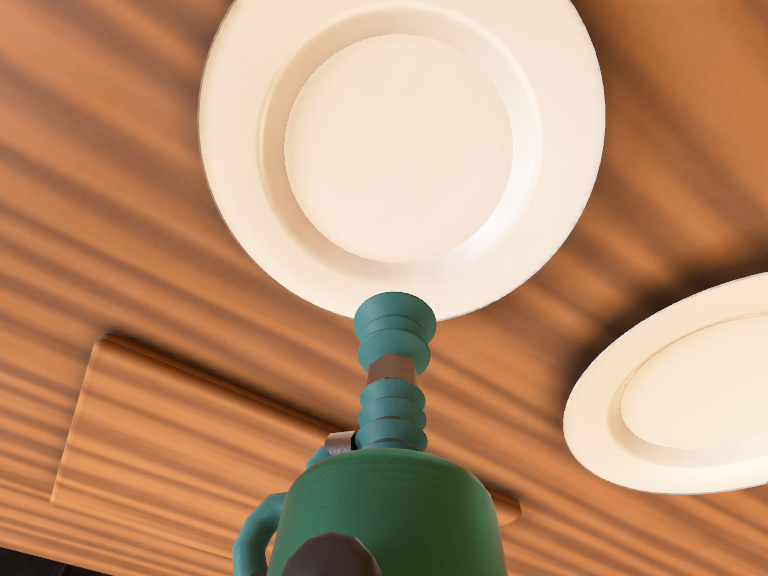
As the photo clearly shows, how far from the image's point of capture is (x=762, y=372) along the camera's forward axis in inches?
12.76

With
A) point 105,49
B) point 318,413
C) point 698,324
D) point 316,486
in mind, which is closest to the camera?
point 316,486

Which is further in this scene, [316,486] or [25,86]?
[25,86]

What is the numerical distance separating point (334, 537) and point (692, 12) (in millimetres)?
269

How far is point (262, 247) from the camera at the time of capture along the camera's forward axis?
264 millimetres

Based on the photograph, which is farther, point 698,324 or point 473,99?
point 698,324

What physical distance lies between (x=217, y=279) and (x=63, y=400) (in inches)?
9.02

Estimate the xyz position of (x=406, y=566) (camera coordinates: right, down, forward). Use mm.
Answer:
(3, 36, 54)

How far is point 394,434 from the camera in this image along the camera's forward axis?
0.284 ft

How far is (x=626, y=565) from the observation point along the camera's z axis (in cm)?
53.4

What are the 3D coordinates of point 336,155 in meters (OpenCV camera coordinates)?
(-0.028, -0.077, 0.240)

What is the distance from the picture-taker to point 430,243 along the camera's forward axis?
0.27m

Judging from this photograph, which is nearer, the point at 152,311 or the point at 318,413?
the point at 152,311

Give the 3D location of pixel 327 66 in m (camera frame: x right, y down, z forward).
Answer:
(-0.029, -0.115, 0.214)

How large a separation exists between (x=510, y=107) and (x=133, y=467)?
0.46m

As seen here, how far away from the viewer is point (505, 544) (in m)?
0.52

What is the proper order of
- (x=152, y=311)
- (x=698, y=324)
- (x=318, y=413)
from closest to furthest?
1. (x=698, y=324)
2. (x=152, y=311)
3. (x=318, y=413)

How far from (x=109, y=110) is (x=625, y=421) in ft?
1.47

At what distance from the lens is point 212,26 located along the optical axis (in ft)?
0.69

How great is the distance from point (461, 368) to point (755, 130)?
0.780 feet

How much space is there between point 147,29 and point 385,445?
0.794 feet

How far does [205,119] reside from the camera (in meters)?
0.22

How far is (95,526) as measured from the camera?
1.748 feet
